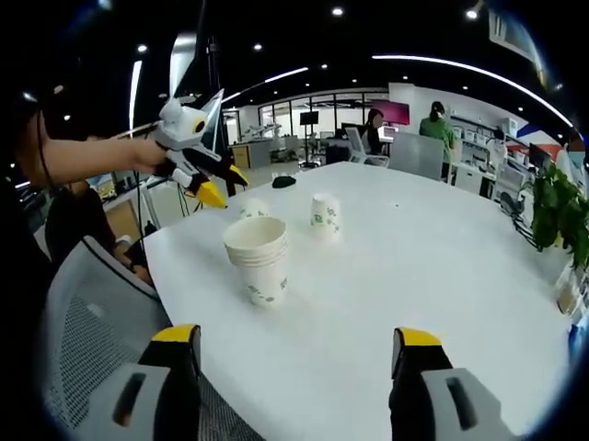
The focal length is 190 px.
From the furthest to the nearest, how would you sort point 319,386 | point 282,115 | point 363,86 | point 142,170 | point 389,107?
point 282,115 → point 363,86 → point 389,107 → point 142,170 → point 319,386

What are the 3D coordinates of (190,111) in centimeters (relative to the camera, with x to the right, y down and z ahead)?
(-16.3, -19.3, 22.2)

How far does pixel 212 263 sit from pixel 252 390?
0.250 meters

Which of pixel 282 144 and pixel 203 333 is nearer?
pixel 203 333

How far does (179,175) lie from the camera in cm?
23.8

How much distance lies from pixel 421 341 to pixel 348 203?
51.3cm

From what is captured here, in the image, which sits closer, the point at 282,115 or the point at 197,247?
the point at 197,247

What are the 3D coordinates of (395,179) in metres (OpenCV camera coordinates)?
(0.474, -0.268, 0.808)

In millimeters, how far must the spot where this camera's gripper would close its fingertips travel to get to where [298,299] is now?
139

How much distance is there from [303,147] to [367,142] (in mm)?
3453

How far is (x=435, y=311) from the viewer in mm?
209

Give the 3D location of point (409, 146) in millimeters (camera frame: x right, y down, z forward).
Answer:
(916, -722, 1249)

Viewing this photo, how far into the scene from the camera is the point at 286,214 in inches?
19.92

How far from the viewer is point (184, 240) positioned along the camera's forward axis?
0.427 meters

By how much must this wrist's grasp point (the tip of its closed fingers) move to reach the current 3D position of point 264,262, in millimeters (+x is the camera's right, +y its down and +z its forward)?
(-44, -27, 76)

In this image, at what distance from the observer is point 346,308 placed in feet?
0.795

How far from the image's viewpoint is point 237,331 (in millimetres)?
219

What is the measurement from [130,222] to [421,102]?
569.3cm

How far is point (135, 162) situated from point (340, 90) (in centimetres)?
601.8

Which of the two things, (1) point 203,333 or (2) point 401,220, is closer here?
(1) point 203,333

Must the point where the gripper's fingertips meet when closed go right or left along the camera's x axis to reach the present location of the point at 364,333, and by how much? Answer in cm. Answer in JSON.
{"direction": "right", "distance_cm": 7.3}

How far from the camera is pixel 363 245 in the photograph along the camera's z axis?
0.365m

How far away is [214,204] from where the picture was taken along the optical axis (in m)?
0.264

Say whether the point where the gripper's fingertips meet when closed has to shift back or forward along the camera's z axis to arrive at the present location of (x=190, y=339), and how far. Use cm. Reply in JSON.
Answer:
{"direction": "back", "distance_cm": 5.0}

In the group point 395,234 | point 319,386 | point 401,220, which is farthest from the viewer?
point 401,220

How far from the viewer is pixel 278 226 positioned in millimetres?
233

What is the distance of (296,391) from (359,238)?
31.2 centimetres
